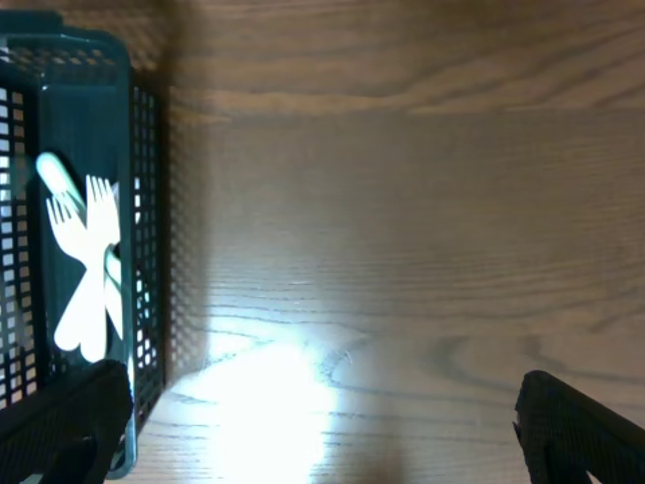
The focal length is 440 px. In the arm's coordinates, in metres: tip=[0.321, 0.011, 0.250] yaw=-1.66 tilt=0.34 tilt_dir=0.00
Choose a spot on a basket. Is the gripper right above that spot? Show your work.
Basket: at (35, 86)
Spot straight below the gripper: (331, 254)
Gap right in the image ~ -0.233 m
Gap up in the image ~ 0.132 m
Image right, in the arm's axes = (cos(yaw), sin(yaw)) = (cos(-1.66), sin(-1.66)) = (-0.089, -0.996)
Image up, in the arm's axes = (-sin(yaw), cos(yaw)) = (0.996, -0.089)
Move = gap right * image right + gap up * image up = -0.233 * (-0.089, -0.996) + 0.132 * (0.996, -0.089) = (0.152, 0.220) m
Goal = tip + move = (0.321, 0.011) + (0.152, 0.220) = (0.473, 0.231) m
Distance to move = sqrt(0.152**2 + 0.220**2) = 0.267 m
Lined up (within 0.02 m)? 0.267 >= 0.02, so no
